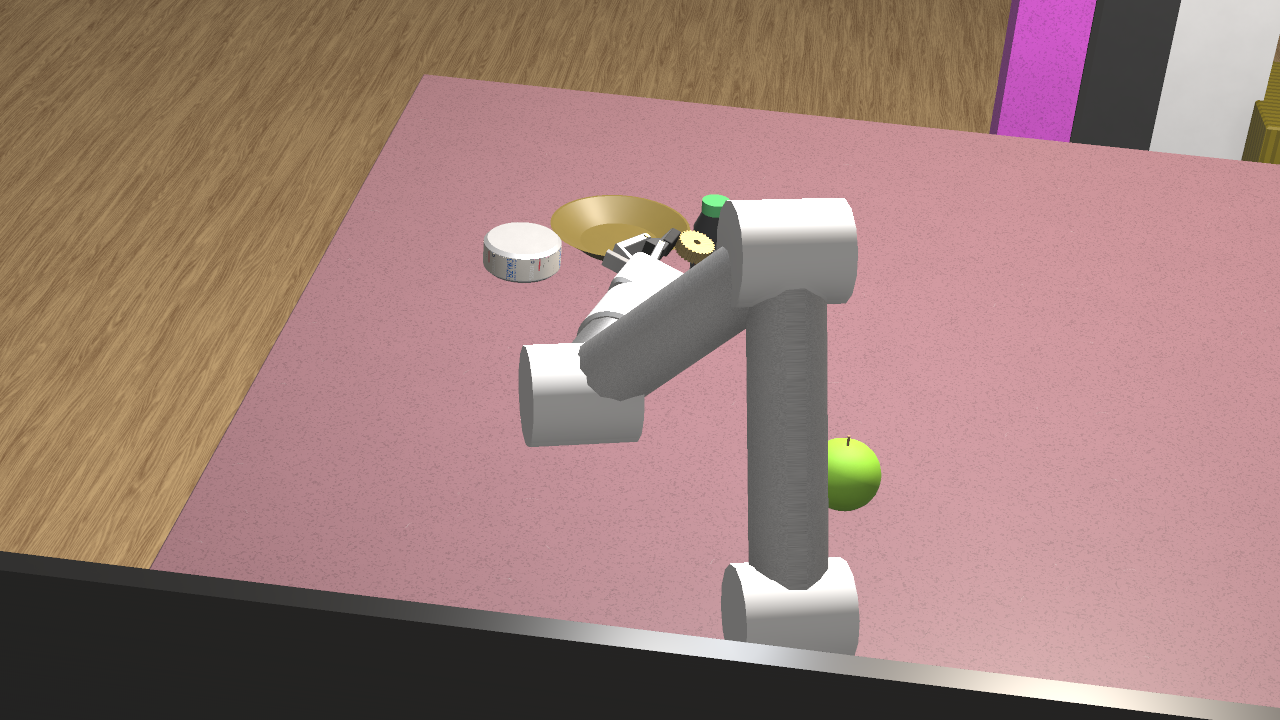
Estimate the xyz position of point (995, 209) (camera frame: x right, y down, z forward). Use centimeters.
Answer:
(42.8, -18.1, 237.7)

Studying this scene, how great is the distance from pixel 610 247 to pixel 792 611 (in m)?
0.83

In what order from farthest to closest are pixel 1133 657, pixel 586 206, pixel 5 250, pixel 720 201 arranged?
pixel 5 250 > pixel 586 206 > pixel 720 201 > pixel 1133 657

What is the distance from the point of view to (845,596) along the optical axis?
1467mm

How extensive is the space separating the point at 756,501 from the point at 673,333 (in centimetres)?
14.0

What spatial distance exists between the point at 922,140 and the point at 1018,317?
0.47m

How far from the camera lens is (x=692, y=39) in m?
5.05

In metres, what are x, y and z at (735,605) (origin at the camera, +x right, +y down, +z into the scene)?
(0.072, 0.184, 1.481)

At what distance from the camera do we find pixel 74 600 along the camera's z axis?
50.58 inches

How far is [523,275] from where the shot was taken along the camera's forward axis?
2127mm

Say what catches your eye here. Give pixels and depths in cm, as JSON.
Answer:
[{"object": "gear", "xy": [694, 246], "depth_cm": 174.3}]

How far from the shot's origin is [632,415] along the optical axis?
1519 mm

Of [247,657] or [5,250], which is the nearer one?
[247,657]

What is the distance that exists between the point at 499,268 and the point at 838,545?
1.854 feet

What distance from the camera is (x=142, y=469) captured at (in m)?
3.22

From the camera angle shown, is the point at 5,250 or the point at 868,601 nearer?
the point at 868,601

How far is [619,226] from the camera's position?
2.26m

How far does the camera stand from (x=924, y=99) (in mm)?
4805
